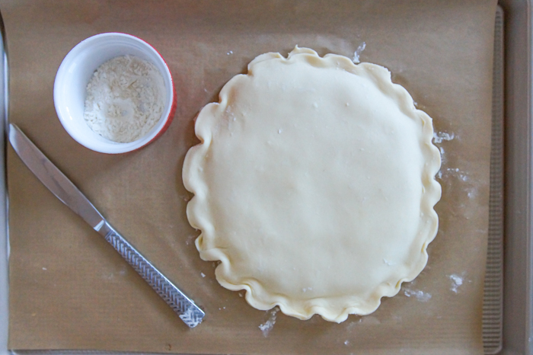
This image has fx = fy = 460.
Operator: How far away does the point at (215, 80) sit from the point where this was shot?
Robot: Looks like 15.1 inches.
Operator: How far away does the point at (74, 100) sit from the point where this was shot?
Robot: Looks like 14.2 inches.
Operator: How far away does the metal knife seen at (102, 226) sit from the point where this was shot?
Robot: Looks like 14.7 inches.
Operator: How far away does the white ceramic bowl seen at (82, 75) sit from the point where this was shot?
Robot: Looks like 14.3 inches.
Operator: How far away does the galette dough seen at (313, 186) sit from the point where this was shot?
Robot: Looks like 14.3 inches.
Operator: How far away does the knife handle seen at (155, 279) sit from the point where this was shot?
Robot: Looks like 14.6 inches.
